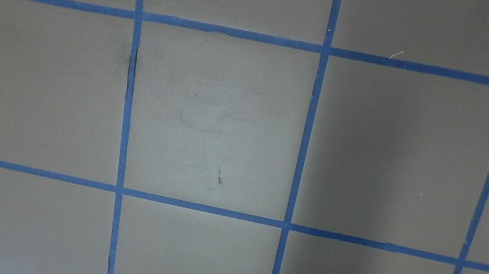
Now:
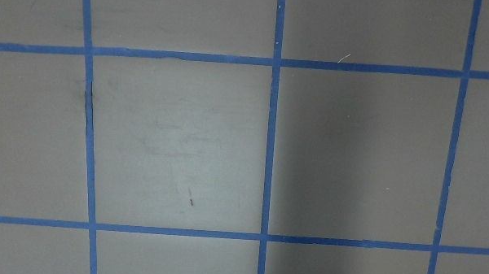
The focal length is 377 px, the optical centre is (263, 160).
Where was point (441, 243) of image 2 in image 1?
[467, 258]
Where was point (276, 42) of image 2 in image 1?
[328, 29]
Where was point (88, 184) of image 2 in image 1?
[121, 148]
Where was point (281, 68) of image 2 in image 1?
[329, 57]
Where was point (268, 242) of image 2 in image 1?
[290, 231]
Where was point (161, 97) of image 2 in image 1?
[204, 71]
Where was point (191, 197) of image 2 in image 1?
[219, 176]
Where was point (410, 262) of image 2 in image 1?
[432, 272]
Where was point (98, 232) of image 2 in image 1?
[124, 196]
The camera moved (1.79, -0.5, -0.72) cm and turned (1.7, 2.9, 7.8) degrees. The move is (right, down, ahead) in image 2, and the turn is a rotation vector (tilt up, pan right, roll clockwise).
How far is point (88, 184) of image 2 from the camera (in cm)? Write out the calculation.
Same point in image 1: (121, 148)
Lens distortion: small
Corrected for the turn = (121, 148) rotated by (-1.7, -2.9, -7.8) degrees = (99, 180)
Shift in x = 99 - 88 = 11 px
Pixels from centre = 99 - 263 = -164 px
Depth = (focal length * move right - pixels from centre * move ahead) / shift = (377 * 1.79 - (-164) * (-0.72)) / 11 = (674.83 - 118.08) / 11 = 556.75 / 11 = 50.6 cm
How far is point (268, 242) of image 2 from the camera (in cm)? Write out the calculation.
Same point in image 1: (290, 231)
Lens distortion: small
Corrected for the turn = (290, 231) rotated by (-1.7, -2.9, -7.8) degrees = (281, 239)
Shift in x = 281 - 268 = 13 px
Pixels from centre = 281 - 263 = 18 px
Depth = (focal length * move right - pixels from centre * move ahead) / shift = (377 * 1.79 - 18 * (-0.72)) / 13 = (674.83 - (-12.96)) / 13 = 687.79 / 13 = 52.9 cm
